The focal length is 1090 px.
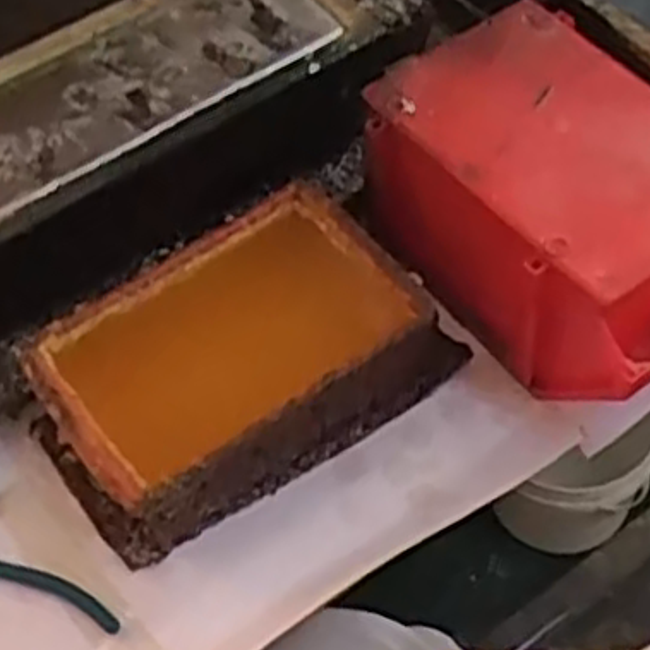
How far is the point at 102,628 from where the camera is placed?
0.58m

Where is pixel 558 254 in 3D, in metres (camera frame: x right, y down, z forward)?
(0.121, -0.037, 0.561)

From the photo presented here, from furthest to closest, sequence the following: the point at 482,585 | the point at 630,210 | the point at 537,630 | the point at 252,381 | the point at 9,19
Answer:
the point at 482,585, the point at 537,630, the point at 9,19, the point at 252,381, the point at 630,210

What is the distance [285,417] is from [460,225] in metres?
0.15

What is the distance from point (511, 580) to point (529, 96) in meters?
0.91

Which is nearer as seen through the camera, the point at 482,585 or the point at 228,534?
the point at 228,534

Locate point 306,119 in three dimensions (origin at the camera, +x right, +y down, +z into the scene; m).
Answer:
(-0.012, -0.136, 0.730)

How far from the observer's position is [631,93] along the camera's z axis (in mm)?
617

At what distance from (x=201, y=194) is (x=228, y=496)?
0.22 metres

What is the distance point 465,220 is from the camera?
61.5cm

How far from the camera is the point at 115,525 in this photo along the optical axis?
2.011 ft

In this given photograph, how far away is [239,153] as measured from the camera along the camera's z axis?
72.5 cm

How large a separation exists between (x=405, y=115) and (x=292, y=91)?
0.11 metres

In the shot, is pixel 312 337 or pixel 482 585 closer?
pixel 312 337

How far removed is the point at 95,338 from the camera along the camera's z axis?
2.095 ft

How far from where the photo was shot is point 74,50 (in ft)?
2.41

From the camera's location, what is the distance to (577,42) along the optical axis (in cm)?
65.3

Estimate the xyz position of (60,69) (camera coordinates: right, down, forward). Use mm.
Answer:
(-170, -165, 726)

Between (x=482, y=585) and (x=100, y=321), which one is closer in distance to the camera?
(x=100, y=321)

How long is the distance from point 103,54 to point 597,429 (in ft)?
1.31

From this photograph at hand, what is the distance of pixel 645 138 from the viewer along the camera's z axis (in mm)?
602

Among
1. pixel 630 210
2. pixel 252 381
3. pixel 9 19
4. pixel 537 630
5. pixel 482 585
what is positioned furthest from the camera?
pixel 482 585

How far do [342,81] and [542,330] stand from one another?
22.7 centimetres
